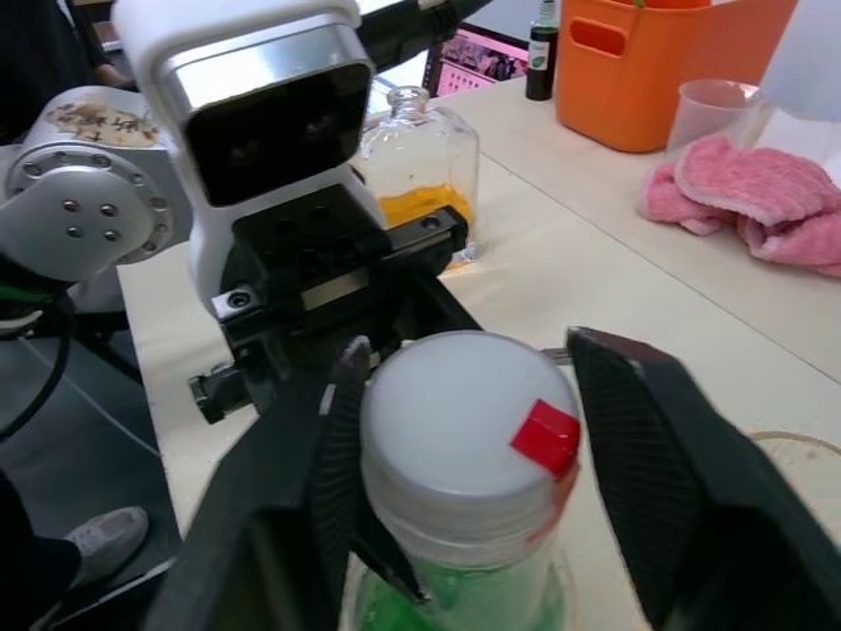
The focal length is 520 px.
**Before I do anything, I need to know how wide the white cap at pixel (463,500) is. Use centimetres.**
approx. 2.8 centimetres

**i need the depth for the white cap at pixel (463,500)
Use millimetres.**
approx. 72 millimetres

